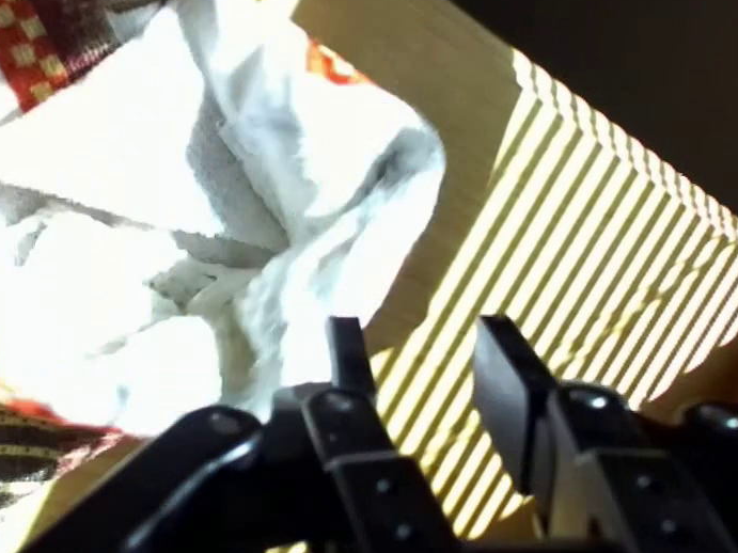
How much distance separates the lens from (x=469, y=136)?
14.12 inches

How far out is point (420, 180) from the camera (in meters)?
0.30

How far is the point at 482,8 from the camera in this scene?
3.418 feet

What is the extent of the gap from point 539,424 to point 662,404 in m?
0.38

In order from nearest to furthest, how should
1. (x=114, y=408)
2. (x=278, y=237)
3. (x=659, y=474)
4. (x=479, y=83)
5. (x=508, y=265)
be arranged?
(x=659, y=474), (x=114, y=408), (x=278, y=237), (x=479, y=83), (x=508, y=265)

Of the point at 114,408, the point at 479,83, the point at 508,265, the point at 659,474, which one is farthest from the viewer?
the point at 508,265

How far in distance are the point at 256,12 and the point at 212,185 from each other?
66 mm

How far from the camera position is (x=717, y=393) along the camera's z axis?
0.51 metres

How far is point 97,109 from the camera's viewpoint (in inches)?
10.32

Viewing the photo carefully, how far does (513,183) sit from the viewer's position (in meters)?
0.38

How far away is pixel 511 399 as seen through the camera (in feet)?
0.49

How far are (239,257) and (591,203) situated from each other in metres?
0.19

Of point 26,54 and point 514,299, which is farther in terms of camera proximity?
point 514,299

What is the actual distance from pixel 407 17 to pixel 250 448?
0.25 metres

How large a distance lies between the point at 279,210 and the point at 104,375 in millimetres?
90

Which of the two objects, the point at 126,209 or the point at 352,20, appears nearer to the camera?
the point at 126,209

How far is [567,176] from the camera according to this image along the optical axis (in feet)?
1.29

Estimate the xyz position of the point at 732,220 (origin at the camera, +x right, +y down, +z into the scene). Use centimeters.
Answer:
(20.2, -3.2, 46.5)

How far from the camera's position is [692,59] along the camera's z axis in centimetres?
73.3

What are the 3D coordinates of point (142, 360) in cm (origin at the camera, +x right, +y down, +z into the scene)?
(-8.4, 3.1, 28.4)

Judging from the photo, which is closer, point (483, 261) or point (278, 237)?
point (278, 237)

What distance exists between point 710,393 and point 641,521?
451 mm

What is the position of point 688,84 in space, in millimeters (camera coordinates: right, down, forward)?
(280, -170, 729)
